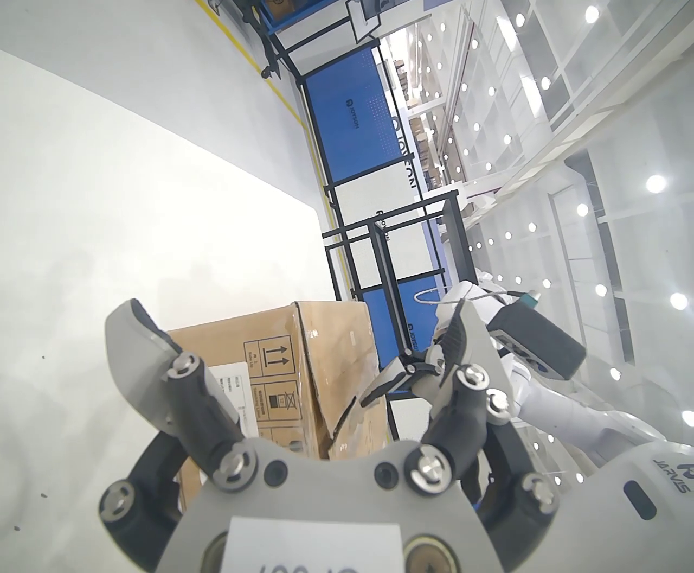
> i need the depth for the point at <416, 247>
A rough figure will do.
307 cm.
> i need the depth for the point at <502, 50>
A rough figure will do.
391 cm.
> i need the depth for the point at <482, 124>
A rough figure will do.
489 cm.
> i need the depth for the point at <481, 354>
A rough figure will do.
9 cm.
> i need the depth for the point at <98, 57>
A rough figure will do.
88 cm.
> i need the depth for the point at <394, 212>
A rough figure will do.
106 cm.
